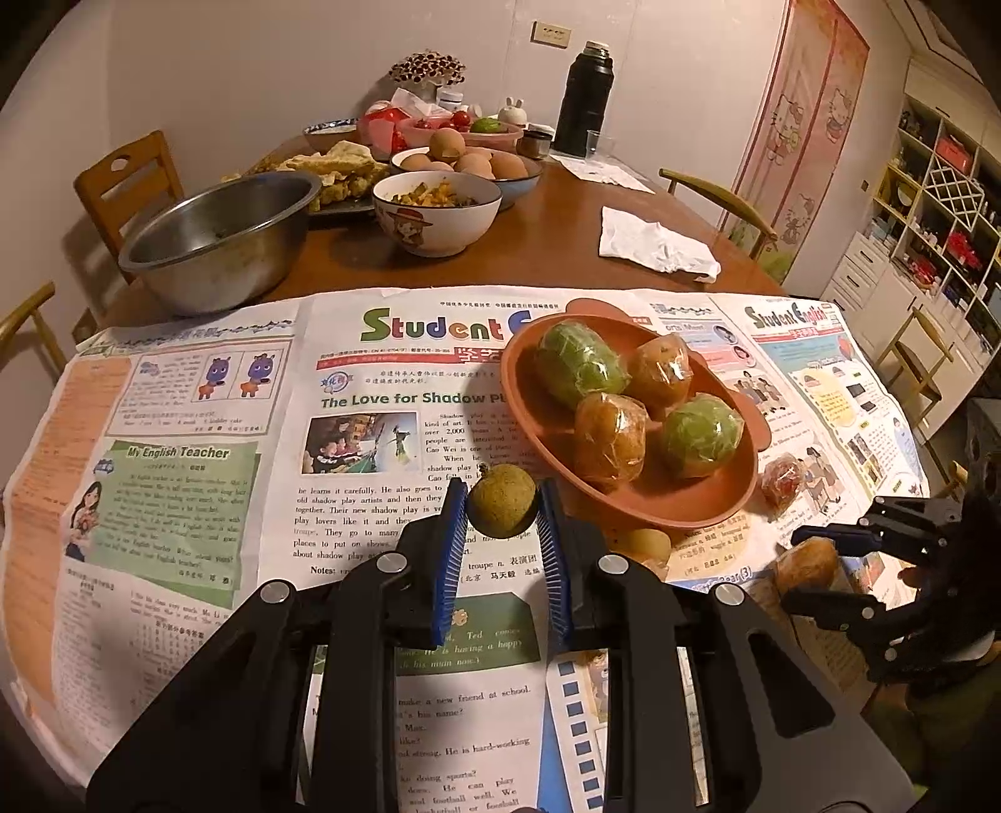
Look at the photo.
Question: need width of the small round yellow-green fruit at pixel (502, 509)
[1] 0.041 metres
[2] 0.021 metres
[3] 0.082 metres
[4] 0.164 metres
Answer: 2

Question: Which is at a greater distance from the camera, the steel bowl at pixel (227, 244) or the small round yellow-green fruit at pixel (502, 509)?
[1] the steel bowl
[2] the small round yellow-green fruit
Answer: 1

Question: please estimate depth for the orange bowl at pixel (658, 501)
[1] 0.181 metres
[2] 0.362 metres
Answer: 1

